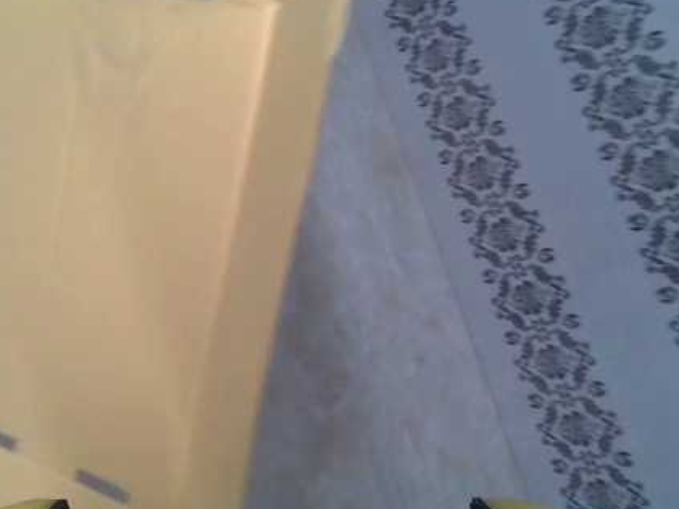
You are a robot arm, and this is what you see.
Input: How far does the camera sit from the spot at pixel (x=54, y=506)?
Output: approx. 3.2 inches
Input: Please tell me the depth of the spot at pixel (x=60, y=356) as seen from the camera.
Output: approx. 7.1 inches
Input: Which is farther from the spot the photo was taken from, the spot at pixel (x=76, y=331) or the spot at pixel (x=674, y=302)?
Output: the spot at pixel (x=674, y=302)
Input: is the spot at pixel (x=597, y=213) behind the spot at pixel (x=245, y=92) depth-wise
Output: yes
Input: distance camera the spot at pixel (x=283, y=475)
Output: approx. 16.4 inches
